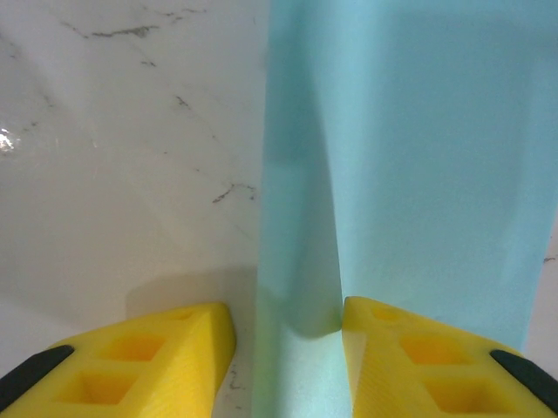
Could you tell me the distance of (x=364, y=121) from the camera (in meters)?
0.085

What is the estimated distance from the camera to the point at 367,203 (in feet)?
0.295

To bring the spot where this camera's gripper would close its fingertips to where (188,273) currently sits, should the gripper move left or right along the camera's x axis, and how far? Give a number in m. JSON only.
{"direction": "left", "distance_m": 0.023}

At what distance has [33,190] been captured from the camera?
0.073 m

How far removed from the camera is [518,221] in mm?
101

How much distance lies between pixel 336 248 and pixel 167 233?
4.3cm

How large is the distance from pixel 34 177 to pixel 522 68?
0.122m

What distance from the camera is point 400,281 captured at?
9.8cm

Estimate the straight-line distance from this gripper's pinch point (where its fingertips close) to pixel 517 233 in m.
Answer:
0.075

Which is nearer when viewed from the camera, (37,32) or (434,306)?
(37,32)

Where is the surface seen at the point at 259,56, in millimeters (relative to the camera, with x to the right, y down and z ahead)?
(-4, -34, 76)

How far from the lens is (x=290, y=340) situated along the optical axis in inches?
3.72

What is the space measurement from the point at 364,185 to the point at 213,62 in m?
0.047

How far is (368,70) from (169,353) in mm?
75

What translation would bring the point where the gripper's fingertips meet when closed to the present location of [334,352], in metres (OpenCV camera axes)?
(0.015, 0.012, 0.003)

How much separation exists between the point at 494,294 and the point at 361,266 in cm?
4.8

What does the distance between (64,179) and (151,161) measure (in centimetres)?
1.9

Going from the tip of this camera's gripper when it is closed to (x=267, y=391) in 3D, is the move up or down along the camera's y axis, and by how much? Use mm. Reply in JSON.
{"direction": "down", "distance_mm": 22}

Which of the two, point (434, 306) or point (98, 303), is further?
point (434, 306)

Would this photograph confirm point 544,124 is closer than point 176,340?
No

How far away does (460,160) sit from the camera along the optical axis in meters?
0.092

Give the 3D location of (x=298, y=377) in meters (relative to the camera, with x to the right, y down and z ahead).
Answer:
(0.006, 0.049, 0.098)

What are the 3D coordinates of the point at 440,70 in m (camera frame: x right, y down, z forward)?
(0.041, -0.035, 0.085)

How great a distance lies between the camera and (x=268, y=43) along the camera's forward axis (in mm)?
76

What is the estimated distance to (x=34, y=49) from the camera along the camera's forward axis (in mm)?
67
